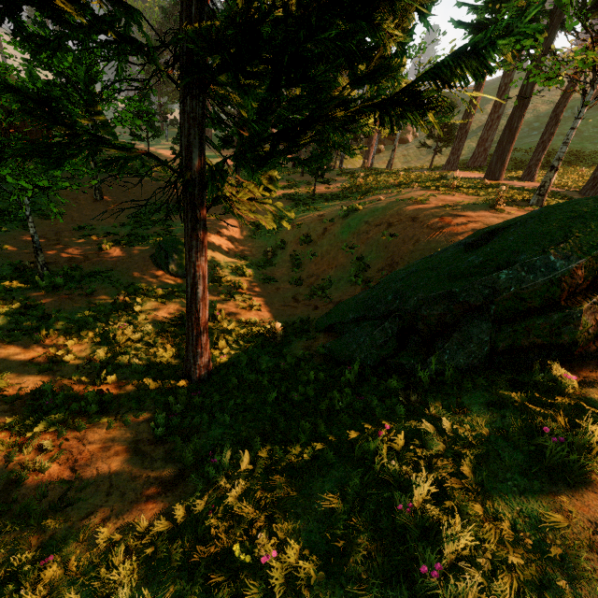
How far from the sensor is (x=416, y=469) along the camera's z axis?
365cm

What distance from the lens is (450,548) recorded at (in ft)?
8.77

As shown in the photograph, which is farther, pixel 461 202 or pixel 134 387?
pixel 461 202

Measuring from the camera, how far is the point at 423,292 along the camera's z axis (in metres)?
5.25

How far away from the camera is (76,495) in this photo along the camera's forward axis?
4.32m

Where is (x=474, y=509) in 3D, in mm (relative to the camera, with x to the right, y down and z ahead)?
(1810, 2177, 3090)

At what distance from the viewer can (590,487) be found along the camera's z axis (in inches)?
122

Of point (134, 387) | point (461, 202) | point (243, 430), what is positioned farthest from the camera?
point (461, 202)

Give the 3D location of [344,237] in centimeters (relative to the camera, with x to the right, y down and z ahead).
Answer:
(185, -250, 1220)

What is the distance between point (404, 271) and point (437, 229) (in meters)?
3.71

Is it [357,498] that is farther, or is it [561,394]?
[561,394]

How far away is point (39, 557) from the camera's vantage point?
3596mm

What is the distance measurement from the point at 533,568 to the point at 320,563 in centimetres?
193

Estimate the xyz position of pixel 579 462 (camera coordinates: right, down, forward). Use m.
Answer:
(2.93, 1.71, 3.12)

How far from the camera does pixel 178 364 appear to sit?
7.36 meters

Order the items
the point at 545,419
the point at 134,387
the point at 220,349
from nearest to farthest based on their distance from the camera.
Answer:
the point at 545,419 < the point at 134,387 < the point at 220,349

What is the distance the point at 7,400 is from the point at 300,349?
6.12 m

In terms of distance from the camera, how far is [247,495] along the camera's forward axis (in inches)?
158

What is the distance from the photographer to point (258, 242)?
1540 cm

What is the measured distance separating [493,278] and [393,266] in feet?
17.0

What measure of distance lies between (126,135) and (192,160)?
60.0 m

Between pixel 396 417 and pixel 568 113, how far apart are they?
48.2 metres

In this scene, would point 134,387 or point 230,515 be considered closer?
point 230,515
